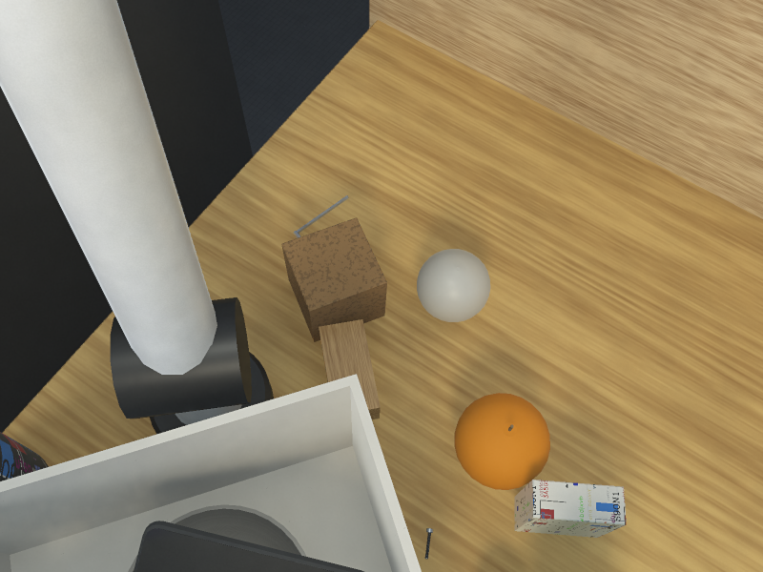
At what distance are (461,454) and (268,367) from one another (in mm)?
192

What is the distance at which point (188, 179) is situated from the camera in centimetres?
123.8

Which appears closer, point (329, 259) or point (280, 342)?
point (329, 259)

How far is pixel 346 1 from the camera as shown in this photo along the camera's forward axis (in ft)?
6.08

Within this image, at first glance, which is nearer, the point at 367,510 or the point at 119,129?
the point at 119,129

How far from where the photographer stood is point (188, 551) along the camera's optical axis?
19.96 inches

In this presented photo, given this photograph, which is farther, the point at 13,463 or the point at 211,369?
the point at 13,463

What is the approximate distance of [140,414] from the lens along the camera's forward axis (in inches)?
20.48

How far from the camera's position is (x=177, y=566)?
50.9 centimetres

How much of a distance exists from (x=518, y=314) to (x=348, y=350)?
17.0cm

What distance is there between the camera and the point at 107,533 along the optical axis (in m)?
0.61

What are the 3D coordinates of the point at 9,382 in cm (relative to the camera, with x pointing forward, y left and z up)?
(110.5, 55.1, -14.3)

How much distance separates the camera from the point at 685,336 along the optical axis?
0.70m

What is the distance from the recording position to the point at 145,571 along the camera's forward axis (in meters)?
0.51

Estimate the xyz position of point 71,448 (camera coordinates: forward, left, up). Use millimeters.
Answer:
(638, 265, -139)

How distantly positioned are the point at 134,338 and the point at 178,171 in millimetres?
775

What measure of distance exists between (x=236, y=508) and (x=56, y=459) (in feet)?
0.57
